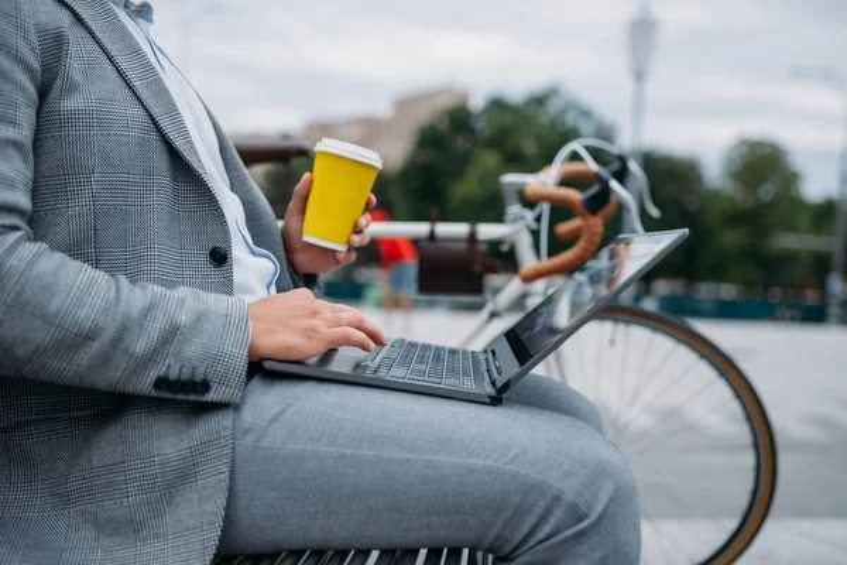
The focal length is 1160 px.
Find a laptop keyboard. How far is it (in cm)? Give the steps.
Pixel: (424, 363)
Edges: (364, 359), (483, 369)
Apparent size = sqrt((483 - 364)**2 + (369 - 359)**2) = 119 px
Actual size ~ 12.5 cm
Depth = focal length * actual size / apparent size = 1160 * 12.5 / 119 = 121.8 cm
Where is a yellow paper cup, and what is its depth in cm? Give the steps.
Pixel: (339, 191)
Edges: (322, 246), (352, 144)
Apparent size = sqrt((352 - 322)**2 + (246 - 144)**2) = 106 px
Actual size ~ 12.0 cm
Depth = focal length * actual size / apparent size = 1160 * 12.0 / 106 = 131.3 cm
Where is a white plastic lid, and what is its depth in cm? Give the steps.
Pixel: (349, 151)
Edges: (318, 141), (381, 161)
Apparent size = sqrt((381 - 318)**2 + (161 - 141)**2) = 66 px
Actual size ~ 7.4 cm
Depth = focal length * actual size / apparent size = 1160 * 7.4 / 66 = 130.1 cm
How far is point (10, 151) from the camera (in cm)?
104.5
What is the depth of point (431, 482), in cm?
105.9
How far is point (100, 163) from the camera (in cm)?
110.3
